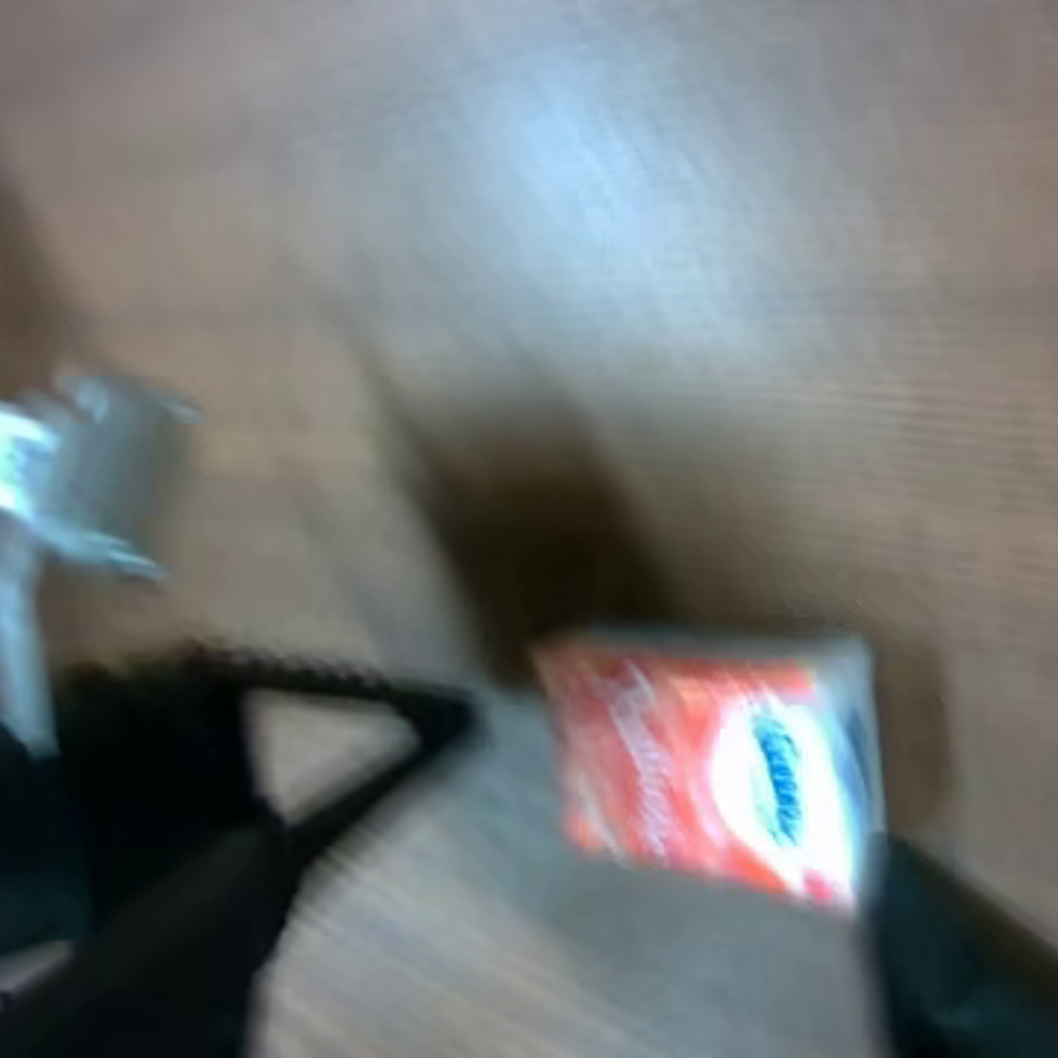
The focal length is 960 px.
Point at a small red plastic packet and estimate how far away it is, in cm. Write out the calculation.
Position in the image: (718, 747)
Endpoints: (702, 874), (712, 639)
Apparent size = √((712 − 702)² + (874 − 639)²) = 235 px
Real size ≈ 5.1 cm
Depth = focal length × real size / apparent size = 960 × 5.1 / 235 = 20.8 cm
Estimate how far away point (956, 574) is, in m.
0.192
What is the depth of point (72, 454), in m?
0.203
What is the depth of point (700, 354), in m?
0.216
